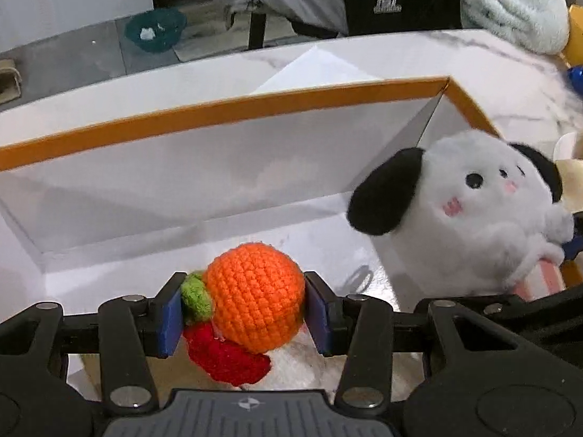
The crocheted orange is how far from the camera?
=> 12.4 cm
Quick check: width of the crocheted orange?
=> 3.0 cm
